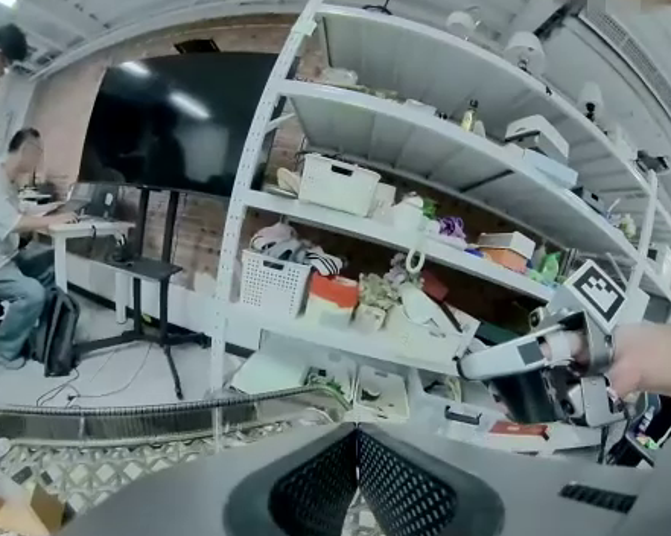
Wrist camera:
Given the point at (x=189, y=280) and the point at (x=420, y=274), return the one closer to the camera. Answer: The point at (x=420, y=274) is in front.
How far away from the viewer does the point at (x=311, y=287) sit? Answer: 85.1 cm, roughly.
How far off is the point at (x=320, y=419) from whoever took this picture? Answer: Approximately 35.4 cm.
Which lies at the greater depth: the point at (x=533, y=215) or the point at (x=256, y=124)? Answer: The point at (x=533, y=215).
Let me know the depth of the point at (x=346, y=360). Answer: It's about 119.6 cm away.
